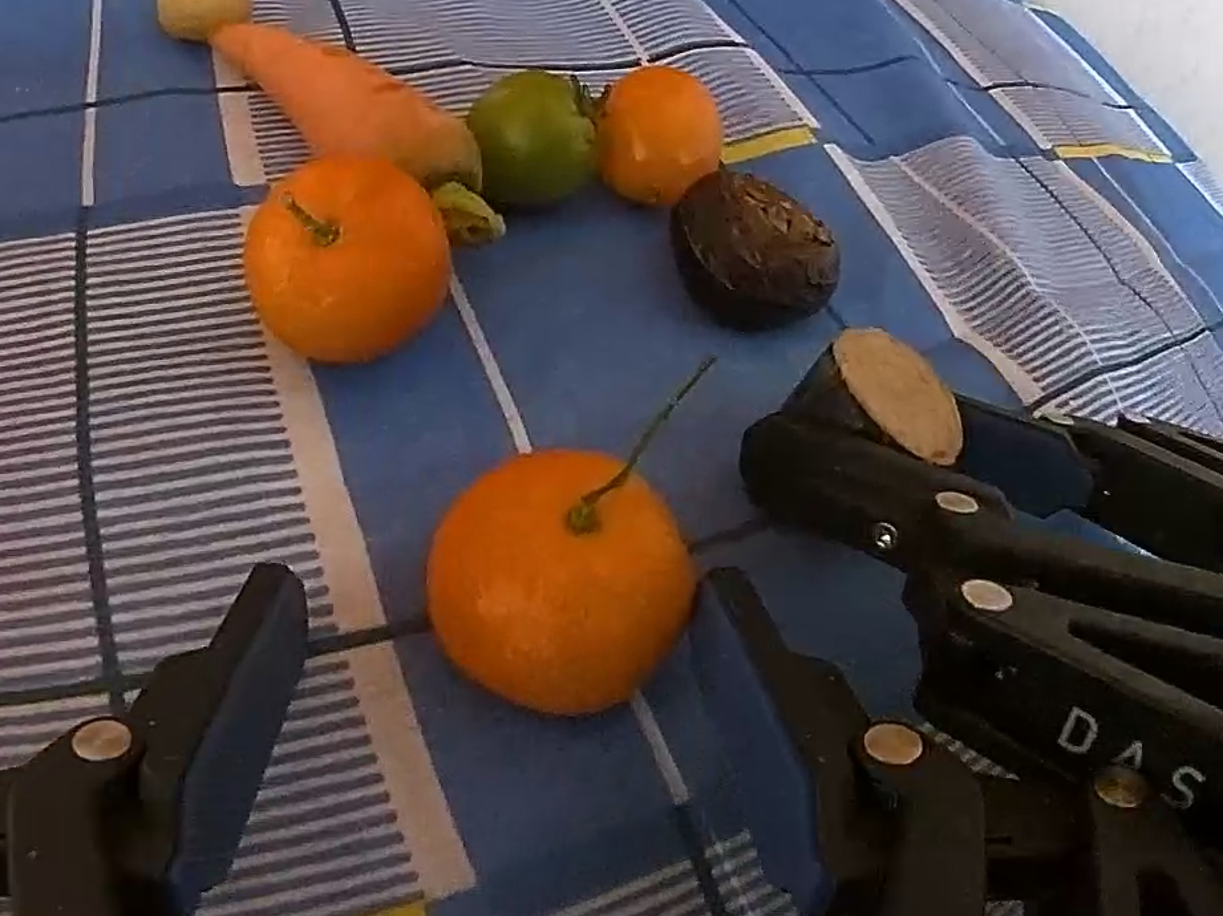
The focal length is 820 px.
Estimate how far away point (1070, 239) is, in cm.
25.1
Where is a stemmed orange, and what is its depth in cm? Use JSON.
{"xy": [562, 579], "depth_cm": 10.3}
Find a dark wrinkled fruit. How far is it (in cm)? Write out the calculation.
Position in the image: (754, 248)
Edges: (684, 194), (815, 314)
Apparent size = √((815 - 684)² + (314 - 194)²) = 178 px
True size ≈ 4.1 cm
Depth = focal length · true size / apparent size = 820 · 4.1 / 178 = 18.9 cm
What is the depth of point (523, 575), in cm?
10.4
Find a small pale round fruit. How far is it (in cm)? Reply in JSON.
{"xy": [203, 3], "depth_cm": 20.3}
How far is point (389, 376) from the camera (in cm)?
15.5
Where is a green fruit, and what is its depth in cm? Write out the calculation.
Position in the image: (535, 138)
Edges: (520, 72), (550, 206)
Apparent size = √((550 - 520)² + (206 - 72)²) = 137 px
True size ≈ 3.2 cm
Depth = focal length · true size / apparent size = 820 · 3.2 / 137 = 19.2 cm
